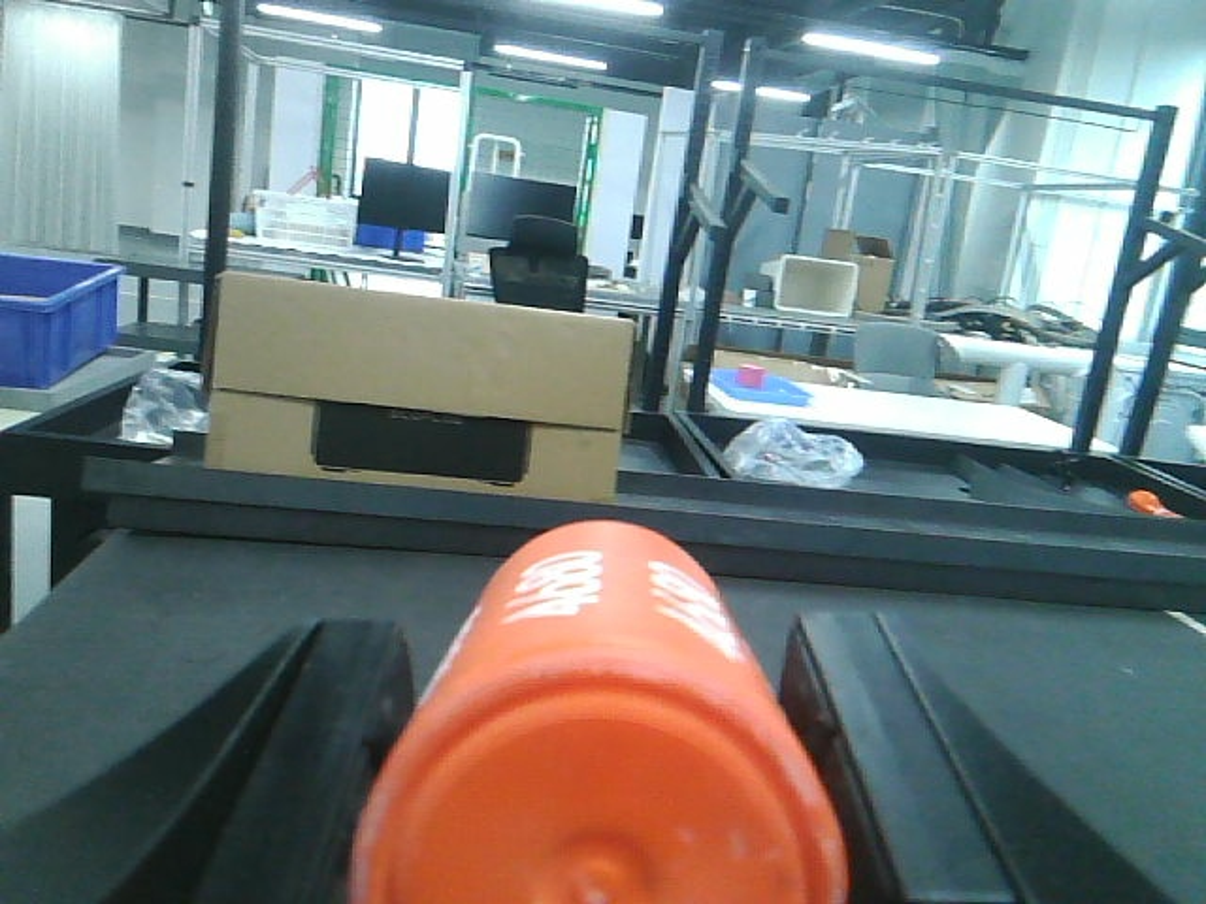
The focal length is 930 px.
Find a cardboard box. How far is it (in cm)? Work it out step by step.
Position in the image: (349, 385)
Edges: (215, 369), (623, 414)
Apparent span = √((623 - 215)² + (414 - 369)²) = 410 px
Real span ≈ 43.0 cm
Depth = focal length · real span / apparent span = 930 · 43.0 / 410 = 97.5 cm
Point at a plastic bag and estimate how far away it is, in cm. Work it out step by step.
Position in the image: (773, 451)
Edges: (729, 443), (863, 461)
Apparent span = √((863 - 729)² + (461 - 443)²) = 135 px
Real span ≈ 24.3 cm
Depth = focal length · real span / apparent span = 930 · 24.3 / 135 = 167.4 cm
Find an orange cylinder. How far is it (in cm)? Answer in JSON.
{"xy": [596, 752], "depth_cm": 8.4}
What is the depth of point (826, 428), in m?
1.986
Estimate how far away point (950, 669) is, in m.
0.929
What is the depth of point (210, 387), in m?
0.985
